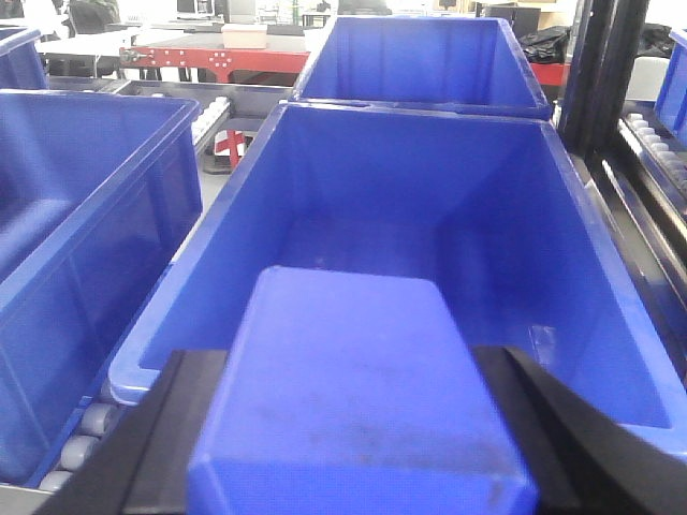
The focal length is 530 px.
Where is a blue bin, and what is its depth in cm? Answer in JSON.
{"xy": [458, 64], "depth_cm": 108.3}
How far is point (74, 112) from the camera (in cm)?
74.3
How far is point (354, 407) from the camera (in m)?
0.070
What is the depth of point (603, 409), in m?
0.392
